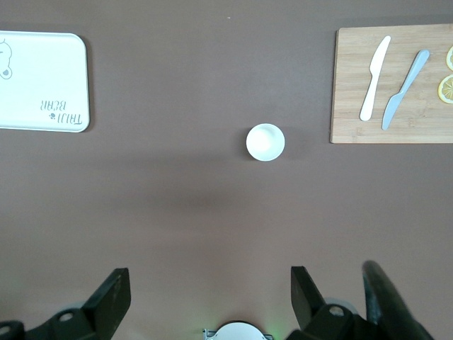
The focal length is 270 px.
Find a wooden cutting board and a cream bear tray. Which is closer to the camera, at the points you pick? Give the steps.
Wooden cutting board: at (354, 85), depth ≈ 58.1 cm
Cream bear tray: at (42, 78), depth ≈ 64.0 cm
Compare the depths: 58.1 < 64.0
Closer to the camera: wooden cutting board
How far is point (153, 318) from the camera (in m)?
0.753
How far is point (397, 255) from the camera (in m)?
0.664
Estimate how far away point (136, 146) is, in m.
0.659
